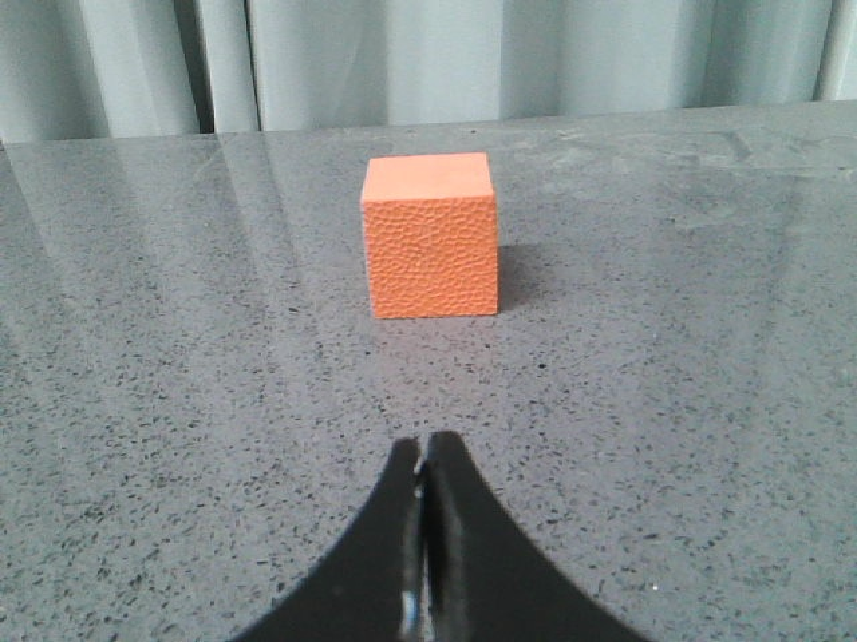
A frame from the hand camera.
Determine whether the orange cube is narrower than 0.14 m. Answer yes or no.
yes
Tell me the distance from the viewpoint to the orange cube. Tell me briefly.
0.293 m.
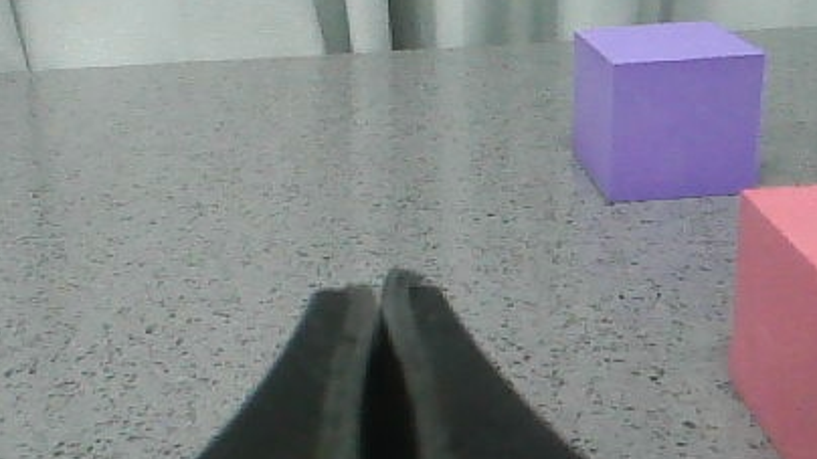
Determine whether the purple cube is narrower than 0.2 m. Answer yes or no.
yes
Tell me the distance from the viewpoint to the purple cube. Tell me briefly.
0.395 m.
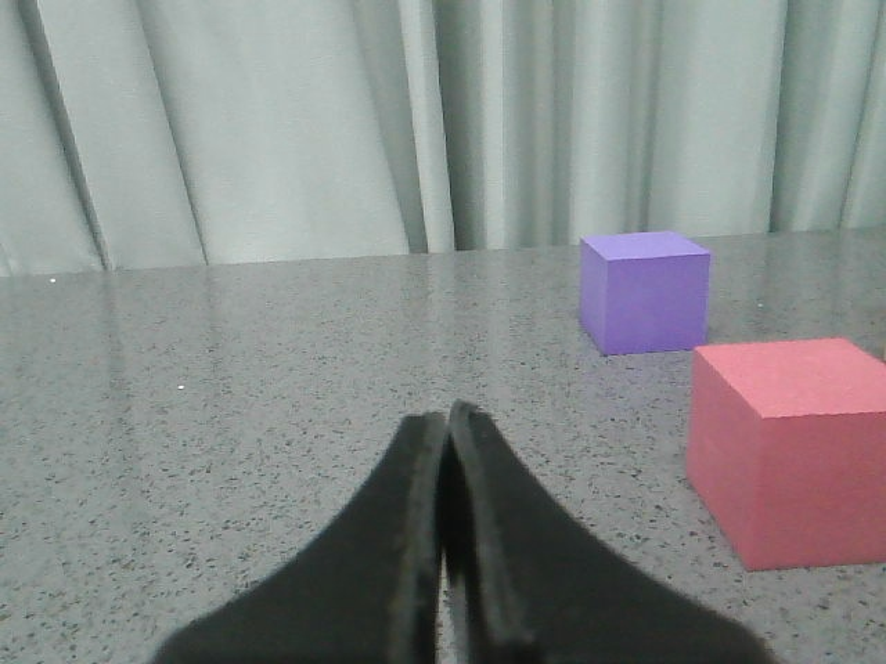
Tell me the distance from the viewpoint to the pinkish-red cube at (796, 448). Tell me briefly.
0.217 m.
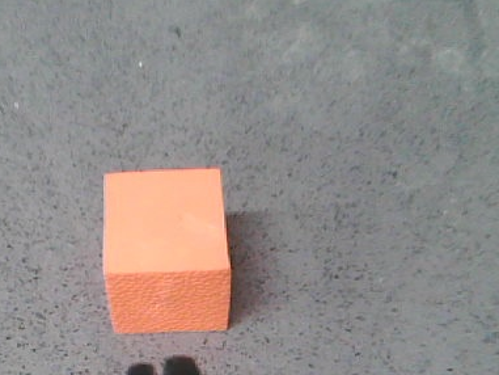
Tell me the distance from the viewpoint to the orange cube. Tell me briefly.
0.298 m.
